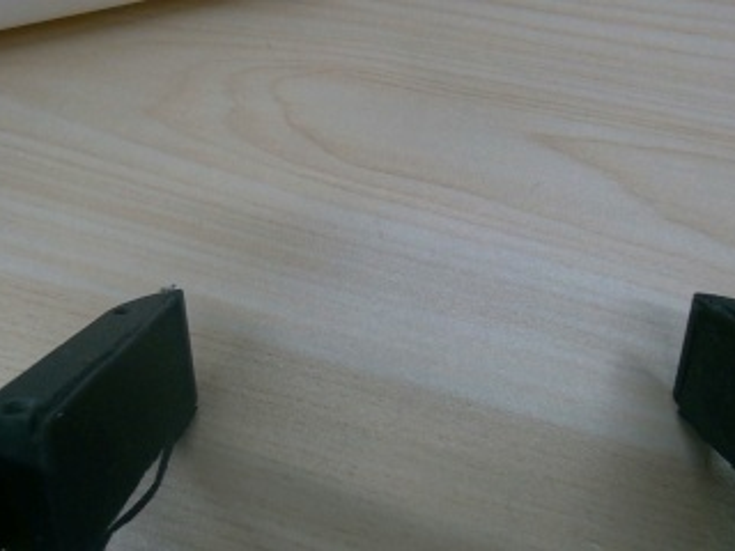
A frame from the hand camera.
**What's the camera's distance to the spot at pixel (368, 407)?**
~9.5 cm.

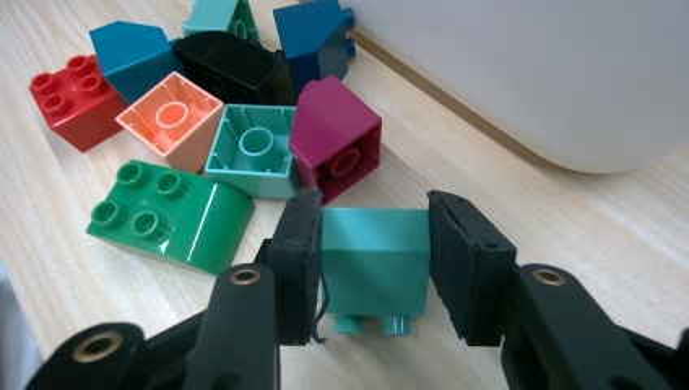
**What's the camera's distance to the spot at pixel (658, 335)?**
~11.6 cm.

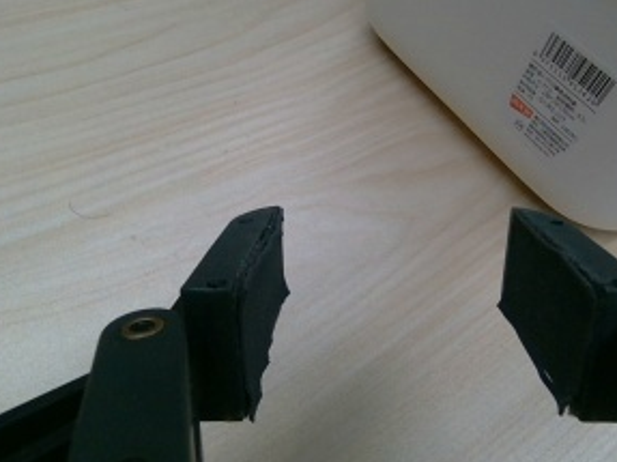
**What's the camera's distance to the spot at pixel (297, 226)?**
~16.6 cm.

